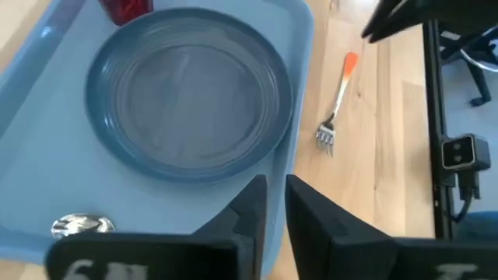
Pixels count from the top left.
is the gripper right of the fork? no
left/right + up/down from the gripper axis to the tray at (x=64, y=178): left: 0.214m, then down: 0.074m
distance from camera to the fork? approximately 0.360m
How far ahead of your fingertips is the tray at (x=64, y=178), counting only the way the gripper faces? approximately 0.145m
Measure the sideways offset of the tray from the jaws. left: 0.214m
